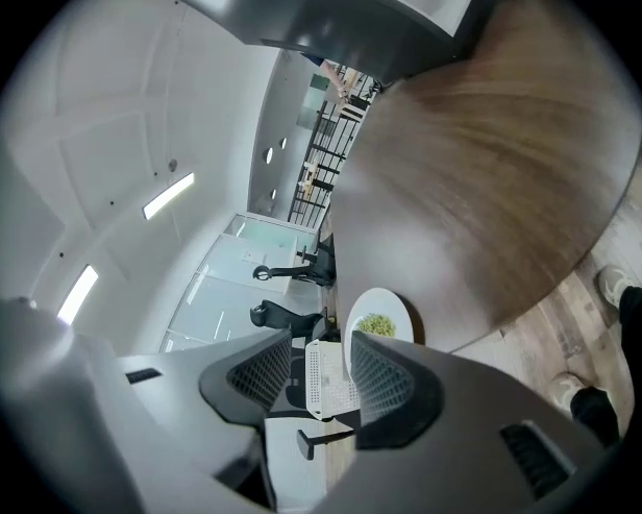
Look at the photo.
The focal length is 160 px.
**So how far away from us is pixel <278, 293> in this picture, in feet? Number only.**
9.0

**So how far away from us is pixel <206, 301> in this picture, in feet? Number only.**
7.2

**So how far away from us is pixel <282, 240> in this picture, in feet? Number only.**
12.7

**So how far away from us is pixel <443, 155> in this picture, in feet? Number only.**
0.5

